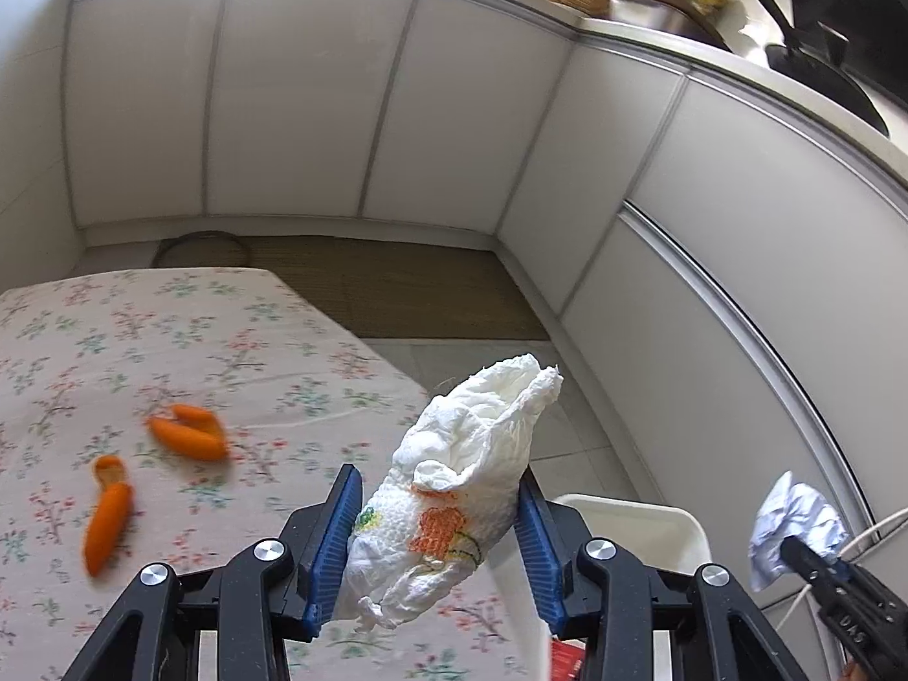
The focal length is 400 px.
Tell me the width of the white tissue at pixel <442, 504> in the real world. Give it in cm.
3.6 centimetres
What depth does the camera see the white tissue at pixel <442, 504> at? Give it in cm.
9.6 centimetres
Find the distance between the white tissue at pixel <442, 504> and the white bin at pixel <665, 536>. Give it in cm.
41.8 centimetres
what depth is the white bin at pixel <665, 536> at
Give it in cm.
38.2 centimetres
